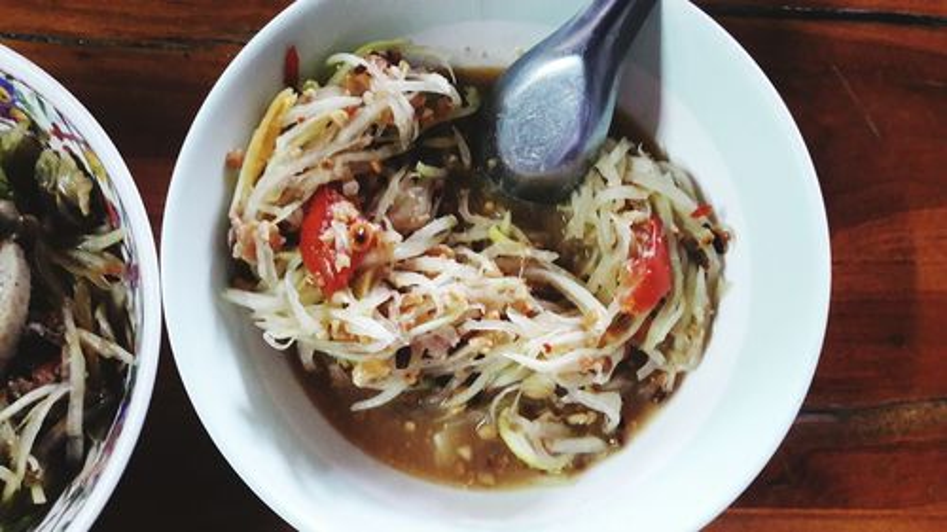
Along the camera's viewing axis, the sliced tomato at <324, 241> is 54 centimeters out.
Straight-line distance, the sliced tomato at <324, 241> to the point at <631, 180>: 10 centimeters.
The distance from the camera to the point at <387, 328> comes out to 54 centimeters.
